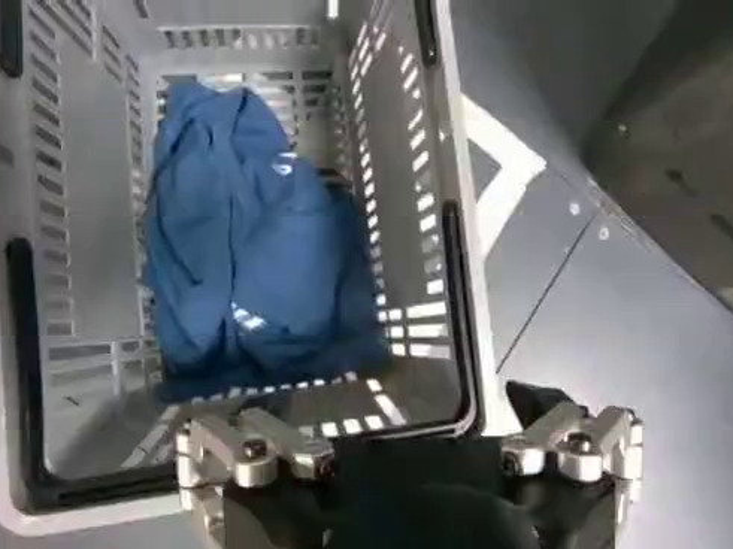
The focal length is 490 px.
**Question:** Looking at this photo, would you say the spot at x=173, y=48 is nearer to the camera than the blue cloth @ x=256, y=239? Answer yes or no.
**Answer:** no

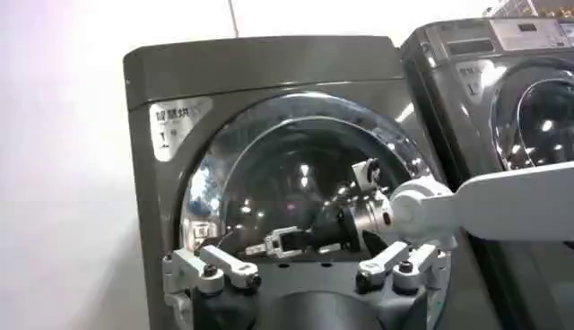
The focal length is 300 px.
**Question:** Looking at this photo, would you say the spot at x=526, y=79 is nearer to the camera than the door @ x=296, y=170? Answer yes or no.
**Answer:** no

